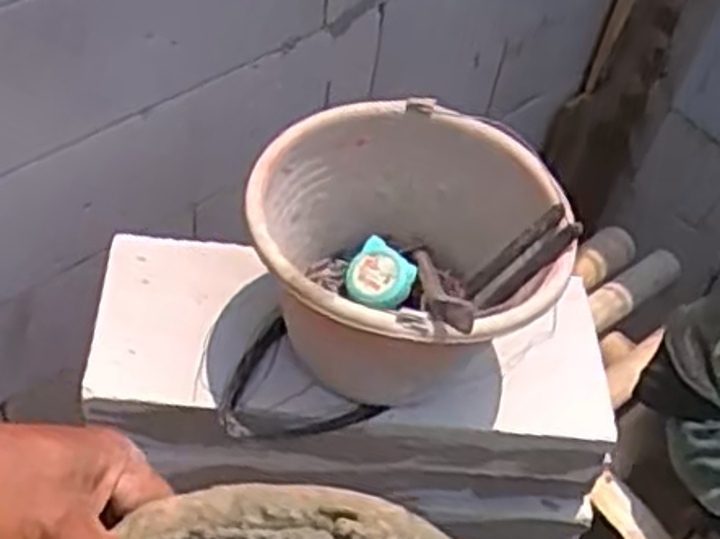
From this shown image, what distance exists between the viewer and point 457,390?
1014mm

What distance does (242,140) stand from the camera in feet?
4.298

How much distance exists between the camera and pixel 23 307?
3.909 feet

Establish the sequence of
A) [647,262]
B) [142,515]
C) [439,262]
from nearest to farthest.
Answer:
[142,515], [439,262], [647,262]

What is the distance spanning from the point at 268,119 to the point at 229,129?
59 millimetres

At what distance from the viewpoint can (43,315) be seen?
120.2 cm

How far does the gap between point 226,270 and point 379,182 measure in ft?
0.612

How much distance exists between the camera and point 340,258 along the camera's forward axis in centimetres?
107.6

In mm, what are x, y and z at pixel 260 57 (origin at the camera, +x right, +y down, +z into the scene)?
(-121, -258, 1206)

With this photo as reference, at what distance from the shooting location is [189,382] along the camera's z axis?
0.996 metres

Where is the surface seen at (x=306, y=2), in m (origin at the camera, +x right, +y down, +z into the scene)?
(-0.065, -0.322, 1.193)

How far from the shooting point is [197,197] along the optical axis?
133.4cm

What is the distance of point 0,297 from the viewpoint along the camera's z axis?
3.846 feet

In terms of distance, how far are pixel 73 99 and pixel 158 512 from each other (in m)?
0.710

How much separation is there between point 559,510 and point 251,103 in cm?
62.2

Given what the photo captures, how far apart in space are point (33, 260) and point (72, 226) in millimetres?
61

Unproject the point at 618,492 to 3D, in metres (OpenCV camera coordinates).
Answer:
(0.360, 0.311, 1.429)

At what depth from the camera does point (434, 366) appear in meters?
1.008

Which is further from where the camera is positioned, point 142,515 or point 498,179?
point 498,179

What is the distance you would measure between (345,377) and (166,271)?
0.739ft

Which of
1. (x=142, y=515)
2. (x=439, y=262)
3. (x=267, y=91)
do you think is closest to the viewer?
(x=142, y=515)
